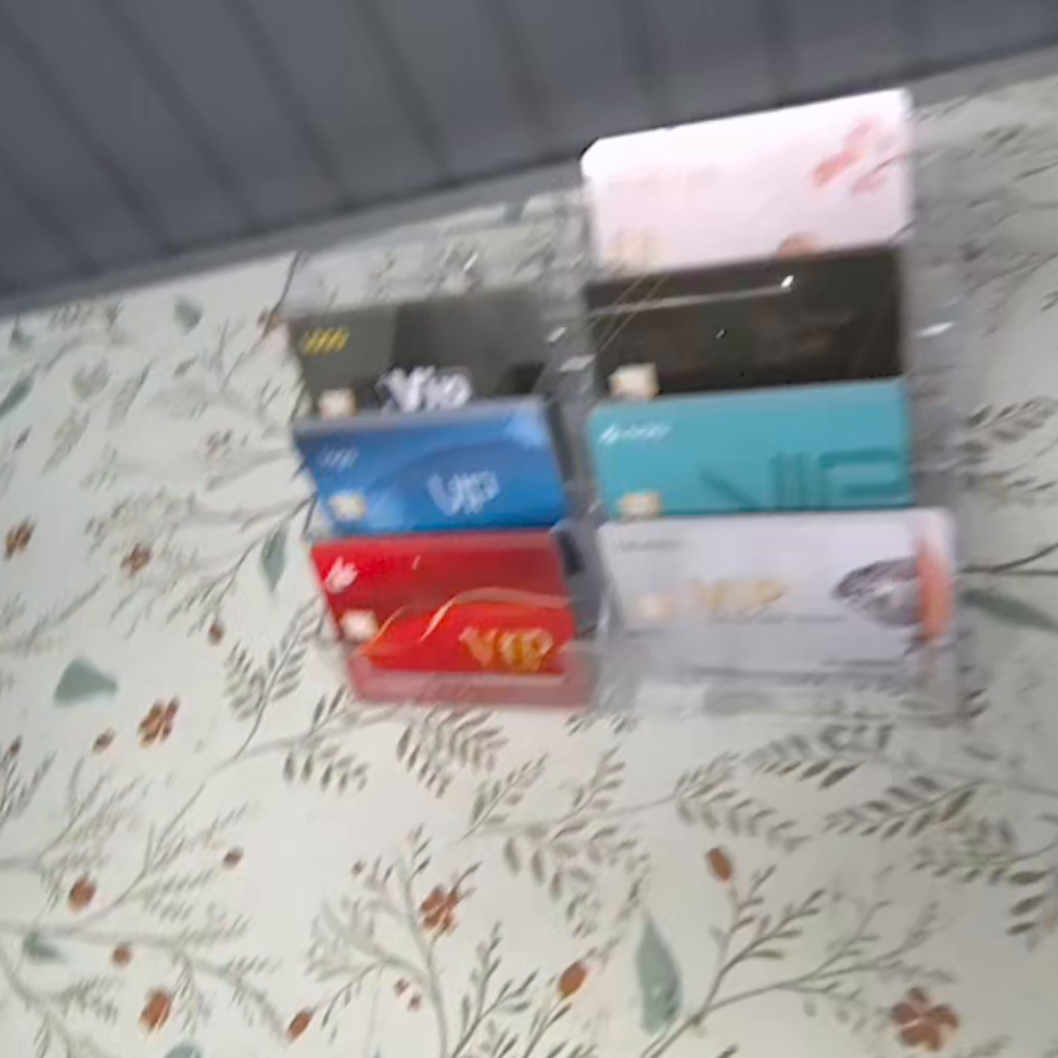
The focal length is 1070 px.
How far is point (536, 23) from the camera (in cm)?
46.9
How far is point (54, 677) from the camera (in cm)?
42.2
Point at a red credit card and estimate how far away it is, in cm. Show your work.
Position in the image: (444, 602)
Opposite edges: (442, 534), (445, 671)
Apparent size = √((445 - 442)² + (671 - 534)²) = 137 px
Real size ≈ 4.3 cm
Distance from the camera = focal length · real size / apparent size = 1070 · 4.3 / 137 = 33.6 cm
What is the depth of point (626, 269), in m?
0.29
